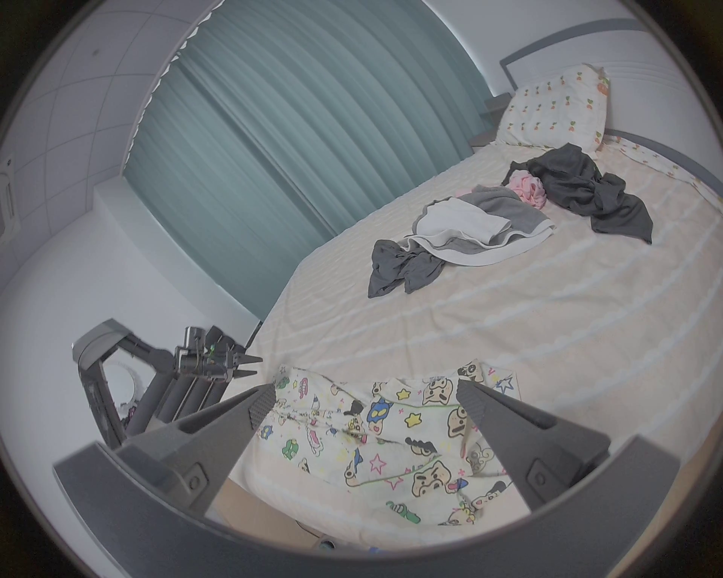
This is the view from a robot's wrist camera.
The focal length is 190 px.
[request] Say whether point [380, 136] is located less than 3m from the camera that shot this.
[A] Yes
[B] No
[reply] [A]
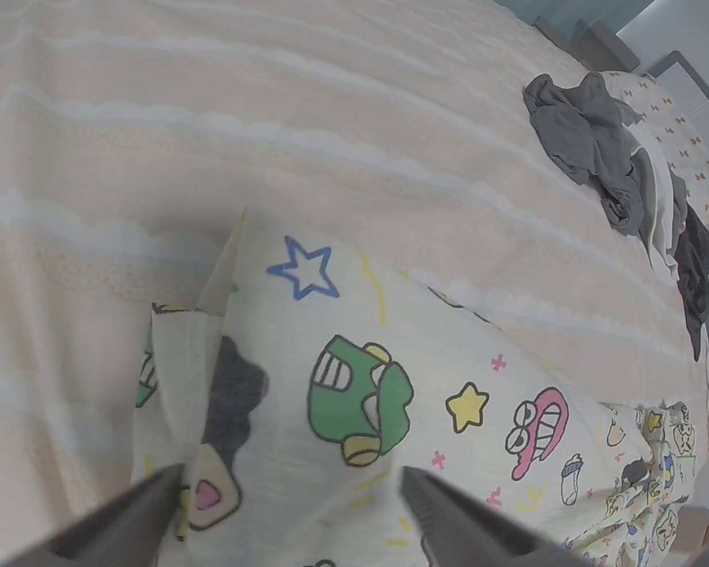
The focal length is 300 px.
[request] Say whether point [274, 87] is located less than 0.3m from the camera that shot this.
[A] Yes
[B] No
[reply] [A]
